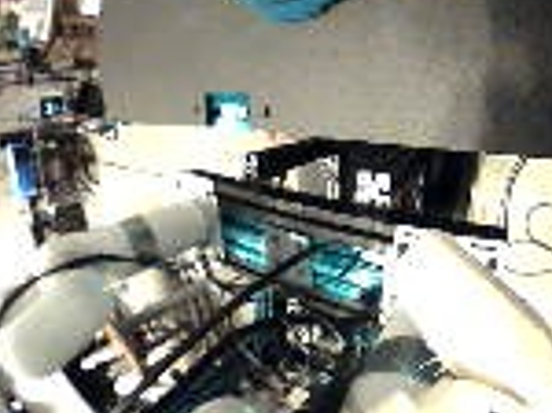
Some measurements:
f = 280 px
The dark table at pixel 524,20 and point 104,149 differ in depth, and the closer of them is the dark table at pixel 524,20.
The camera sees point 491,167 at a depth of 77.1cm.
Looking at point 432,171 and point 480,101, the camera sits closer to point 480,101.
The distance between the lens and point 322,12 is 21.7cm.
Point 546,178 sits 64.3cm from the camera.
